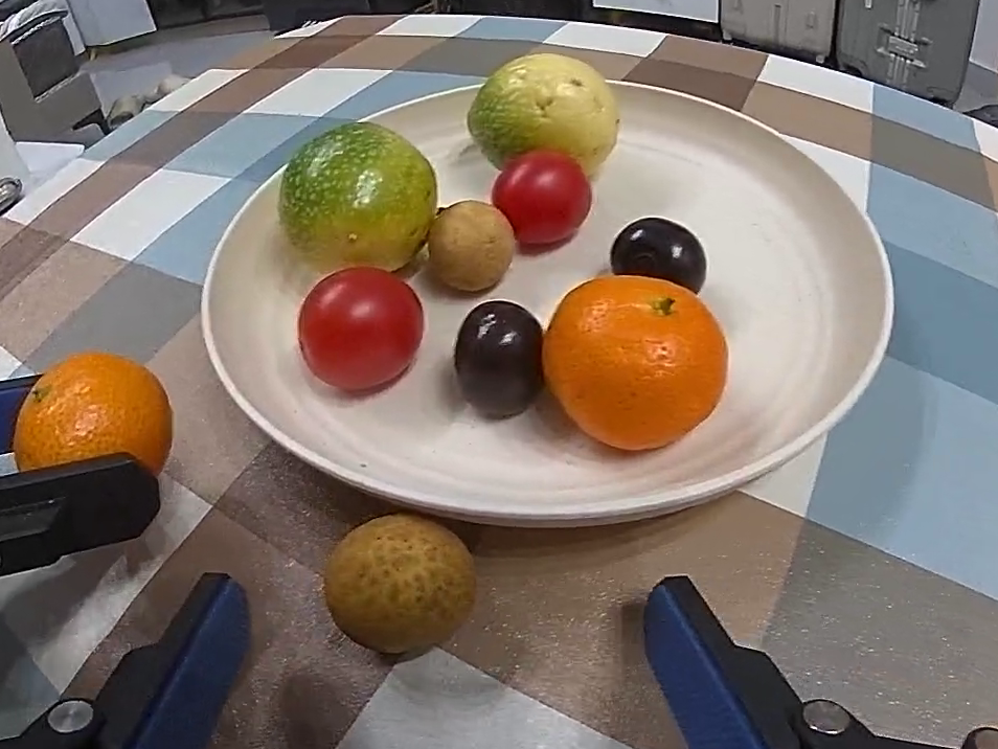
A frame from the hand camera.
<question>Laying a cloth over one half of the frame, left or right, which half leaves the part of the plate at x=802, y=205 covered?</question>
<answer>right</answer>
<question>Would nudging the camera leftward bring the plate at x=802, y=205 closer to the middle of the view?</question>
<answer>no</answer>
